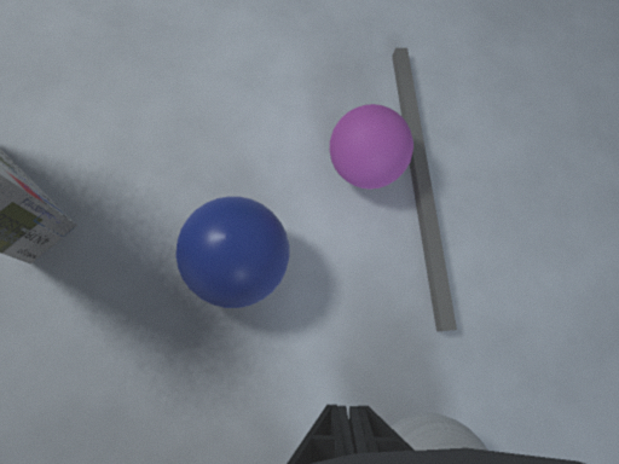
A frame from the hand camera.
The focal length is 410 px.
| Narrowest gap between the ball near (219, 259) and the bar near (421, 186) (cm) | 10 cm |
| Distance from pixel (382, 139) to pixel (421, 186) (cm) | 6 cm |
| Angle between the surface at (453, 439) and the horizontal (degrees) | 49° |
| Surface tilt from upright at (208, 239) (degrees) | 70° |
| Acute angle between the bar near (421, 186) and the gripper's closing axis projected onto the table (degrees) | 84° |
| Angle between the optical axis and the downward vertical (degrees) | 17° |
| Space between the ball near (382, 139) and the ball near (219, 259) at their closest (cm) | 6 cm |
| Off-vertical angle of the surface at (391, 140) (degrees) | 67° |
